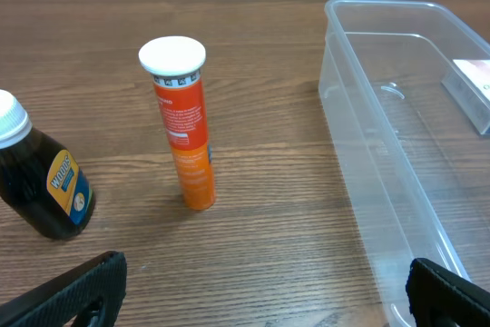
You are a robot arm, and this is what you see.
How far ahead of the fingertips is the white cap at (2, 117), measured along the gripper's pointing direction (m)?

0.080 m from the fingertips.

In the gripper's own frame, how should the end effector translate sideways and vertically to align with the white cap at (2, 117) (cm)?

It's 14.0 cm left and 2.6 cm up.

